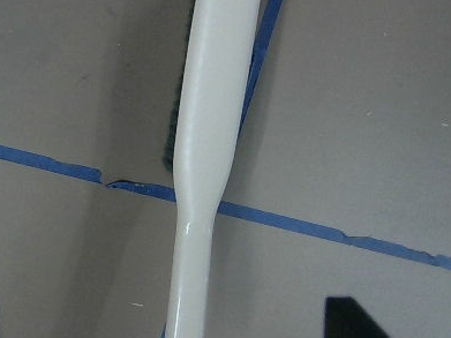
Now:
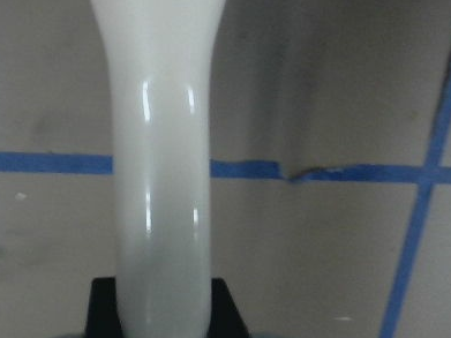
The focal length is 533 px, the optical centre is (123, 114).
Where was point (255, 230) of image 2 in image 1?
[76, 218]
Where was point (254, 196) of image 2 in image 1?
[78, 193]
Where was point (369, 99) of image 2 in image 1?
[167, 139]
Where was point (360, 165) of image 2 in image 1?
[158, 186]
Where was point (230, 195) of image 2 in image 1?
[61, 188]
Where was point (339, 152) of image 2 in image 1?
[143, 173]
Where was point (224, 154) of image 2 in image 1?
[60, 156]
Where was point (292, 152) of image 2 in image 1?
[108, 166]
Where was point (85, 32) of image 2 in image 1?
out of view
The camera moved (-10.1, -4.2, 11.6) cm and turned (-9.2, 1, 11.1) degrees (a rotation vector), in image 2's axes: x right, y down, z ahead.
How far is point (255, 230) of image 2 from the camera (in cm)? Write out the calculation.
In image 1: (76, 218)
Lens distortion: small
Without the rotation = (76, 218) rotated by (9.2, -1, -11.1) degrees = (80, 140)
Shift in x = 80 - 255 = -175 px
Pixels from centre = 80 - 123 = -43 px
Depth = (focal length * move right - pixels from centre * move ahead) / shift = (533 * (-10.1) - (-43) * 11.6) / (-175) = (-5383.3 - (-498.8)) / (-175) = -4884.5 / (-175) = 27.9 cm
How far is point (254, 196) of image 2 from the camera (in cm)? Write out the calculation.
In image 1: (78, 193)
Lens distortion: small
Without the rotation = (78, 193) rotated by (9.2, -1, -11.1) degrees = (77, 115)
Shift in x = 77 - 254 = -177 px
Pixels from centre = 77 - 123 = -46 px
Depth = (focal length * move right - pixels from centre * move ahead) / shift = (533 * (-10.1) - (-46) * 11.6) / (-177) = (-5383.3 - (-533.6)) / (-177) = -4849.7 / (-177) = 27.4 cm
